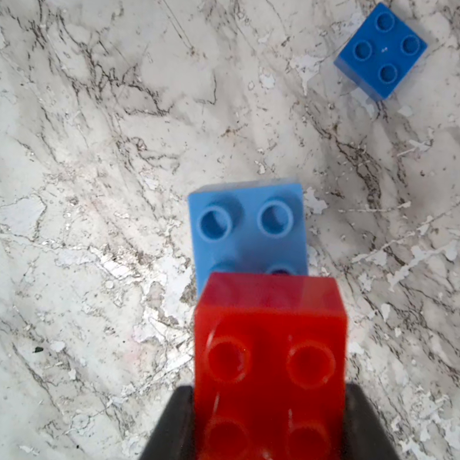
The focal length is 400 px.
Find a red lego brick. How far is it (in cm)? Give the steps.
Location: (271, 322)
Opposite edges: (194, 407), (343, 407)
Apparent span = 343 - 194 = 149 px
Real span ≈ 3.0 cm
Distance from the camera = focal length · real span / apparent span = 400 · 3.0 / 149 = 8.1 cm
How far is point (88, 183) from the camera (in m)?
0.226
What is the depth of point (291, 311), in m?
0.080
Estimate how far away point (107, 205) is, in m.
0.226
